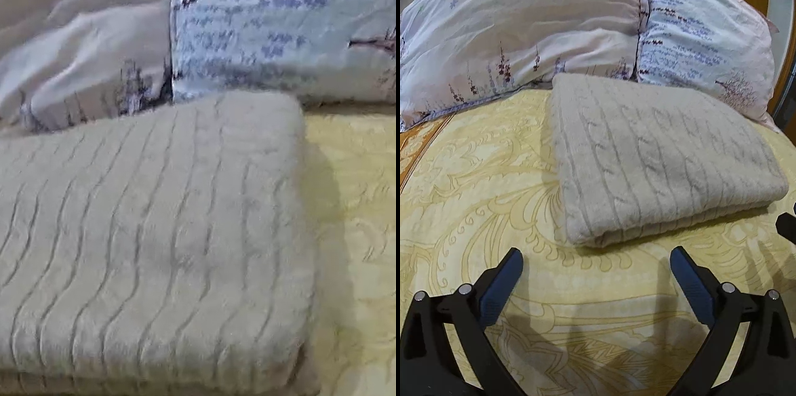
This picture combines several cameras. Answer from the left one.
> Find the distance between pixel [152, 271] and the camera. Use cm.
~14.9 centimetres.
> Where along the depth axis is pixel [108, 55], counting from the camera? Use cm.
~35.3 centimetres.
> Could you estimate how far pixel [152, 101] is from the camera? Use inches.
~14.7 inches.
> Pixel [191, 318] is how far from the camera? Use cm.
~12.5 centimetres.
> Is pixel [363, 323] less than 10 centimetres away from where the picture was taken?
No.
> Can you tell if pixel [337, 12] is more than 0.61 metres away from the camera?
No.
